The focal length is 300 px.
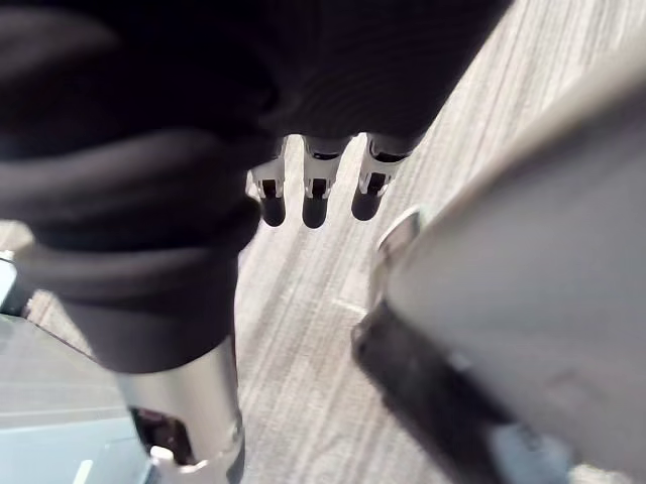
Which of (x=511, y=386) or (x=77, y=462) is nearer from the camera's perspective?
(x=511, y=386)

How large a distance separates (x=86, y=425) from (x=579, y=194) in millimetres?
535

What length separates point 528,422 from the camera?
20.3 centimetres

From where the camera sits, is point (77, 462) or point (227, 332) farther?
point (77, 462)

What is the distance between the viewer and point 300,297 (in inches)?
18.36

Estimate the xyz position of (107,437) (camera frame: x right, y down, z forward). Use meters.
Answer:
(-0.259, 0.227, 0.377)

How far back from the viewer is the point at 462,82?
489 mm

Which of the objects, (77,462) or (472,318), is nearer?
(472,318)

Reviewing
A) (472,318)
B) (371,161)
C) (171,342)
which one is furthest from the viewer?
(472,318)

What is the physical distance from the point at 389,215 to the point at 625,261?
1.125 ft

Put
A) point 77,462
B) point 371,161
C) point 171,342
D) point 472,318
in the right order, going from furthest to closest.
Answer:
point 77,462 → point 472,318 → point 371,161 → point 171,342

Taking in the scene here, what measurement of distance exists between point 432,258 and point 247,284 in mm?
366

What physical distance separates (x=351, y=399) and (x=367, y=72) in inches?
15.88

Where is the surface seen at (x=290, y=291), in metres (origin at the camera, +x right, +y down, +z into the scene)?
(-0.040, 0.059, 0.476)

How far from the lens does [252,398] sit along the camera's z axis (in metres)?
0.441

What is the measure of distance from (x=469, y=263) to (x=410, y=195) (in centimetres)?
30.8

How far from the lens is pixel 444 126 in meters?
0.475

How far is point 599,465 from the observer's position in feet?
0.626

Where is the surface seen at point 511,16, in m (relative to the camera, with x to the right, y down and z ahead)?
(0.321, -0.392, 0.495)

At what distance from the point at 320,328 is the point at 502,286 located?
0.997 feet

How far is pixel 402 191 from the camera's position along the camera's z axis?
0.467 meters

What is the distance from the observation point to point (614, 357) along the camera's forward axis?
14.3 cm

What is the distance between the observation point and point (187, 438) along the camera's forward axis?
6.9 cm
